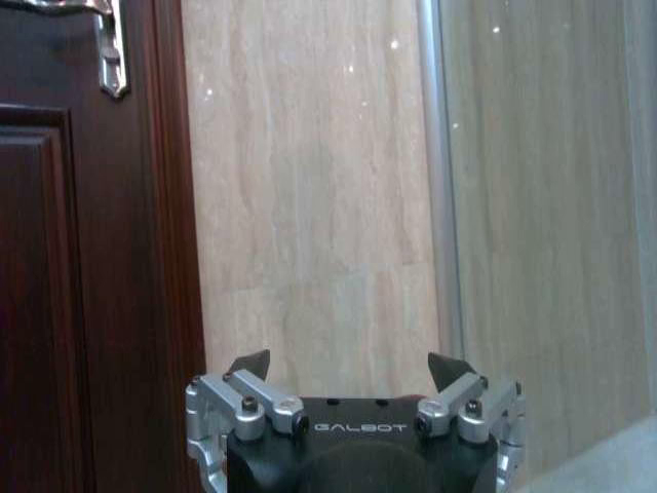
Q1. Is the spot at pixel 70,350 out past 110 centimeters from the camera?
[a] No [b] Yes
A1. a

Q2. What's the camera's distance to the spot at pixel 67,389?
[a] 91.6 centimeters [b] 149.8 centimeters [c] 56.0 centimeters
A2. c

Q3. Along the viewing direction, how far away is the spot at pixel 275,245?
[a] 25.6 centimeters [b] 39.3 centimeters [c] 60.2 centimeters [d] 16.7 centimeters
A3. c

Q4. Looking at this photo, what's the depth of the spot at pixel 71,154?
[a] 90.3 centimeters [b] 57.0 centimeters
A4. b

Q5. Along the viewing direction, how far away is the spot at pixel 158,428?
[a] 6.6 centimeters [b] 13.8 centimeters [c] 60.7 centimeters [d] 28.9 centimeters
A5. c

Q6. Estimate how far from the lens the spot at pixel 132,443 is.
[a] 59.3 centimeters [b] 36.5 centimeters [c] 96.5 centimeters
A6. a

